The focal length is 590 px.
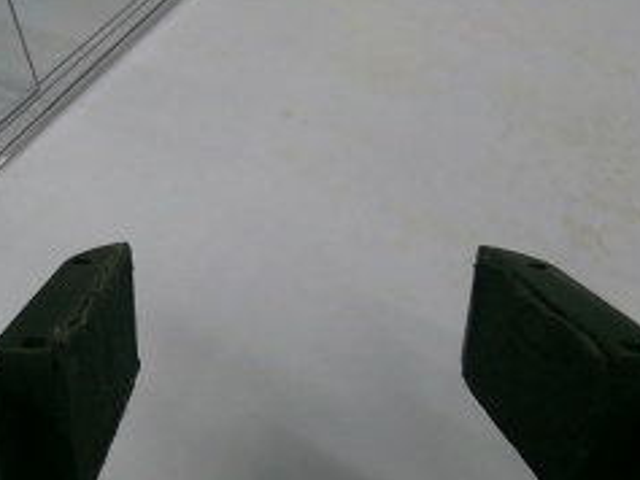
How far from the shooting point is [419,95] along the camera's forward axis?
22.4cm

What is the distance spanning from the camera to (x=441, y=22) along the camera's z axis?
0.257 m

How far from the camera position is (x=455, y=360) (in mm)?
155

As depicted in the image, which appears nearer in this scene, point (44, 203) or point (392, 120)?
point (44, 203)

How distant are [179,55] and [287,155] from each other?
0.230ft

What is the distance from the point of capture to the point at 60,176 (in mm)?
183

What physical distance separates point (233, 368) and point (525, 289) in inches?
3.24

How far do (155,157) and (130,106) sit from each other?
0.096ft

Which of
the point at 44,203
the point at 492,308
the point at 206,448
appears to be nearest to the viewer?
the point at 492,308

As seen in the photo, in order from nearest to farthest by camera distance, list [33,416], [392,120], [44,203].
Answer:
[33,416]
[44,203]
[392,120]

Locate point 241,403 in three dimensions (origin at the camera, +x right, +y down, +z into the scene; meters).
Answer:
(-0.019, 0.040, 0.141)

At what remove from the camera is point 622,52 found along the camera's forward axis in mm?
252

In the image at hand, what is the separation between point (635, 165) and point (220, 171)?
138 mm

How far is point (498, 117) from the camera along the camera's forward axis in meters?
0.219

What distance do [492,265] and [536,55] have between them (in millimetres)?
179

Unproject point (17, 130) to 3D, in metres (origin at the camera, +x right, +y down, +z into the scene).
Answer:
(-0.103, -0.038, 0.192)

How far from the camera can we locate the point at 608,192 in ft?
0.654

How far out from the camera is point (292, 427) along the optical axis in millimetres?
138

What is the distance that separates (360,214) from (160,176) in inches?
2.56

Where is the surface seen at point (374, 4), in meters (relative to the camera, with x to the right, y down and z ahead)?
(0.022, -0.102, 0.262)

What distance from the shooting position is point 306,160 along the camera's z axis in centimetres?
19.7

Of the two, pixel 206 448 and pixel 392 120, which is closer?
pixel 206 448
